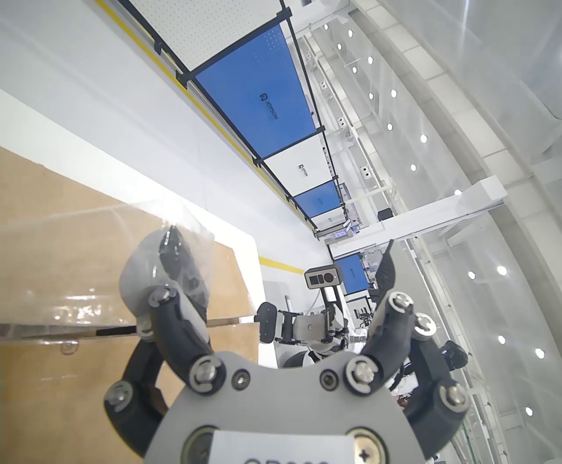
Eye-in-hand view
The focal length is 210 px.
Would you say pixel (475,239) lies more than 2 m from where the camera is?
Answer:
Yes
Check whether the distance from the camera to pixel (407,163) is below 10 m.
Answer:
Yes
Of pixel (250,7) and pixel (392,328), is the latter farther from the camera?
Answer:
No
Okay, pixel (374,357) versus pixel (508,350): which one's closer to the camera?
Answer:
Pixel (374,357)
At what distance from the camera does pixel (495,292) appear?
Answer:
About 4.50 m
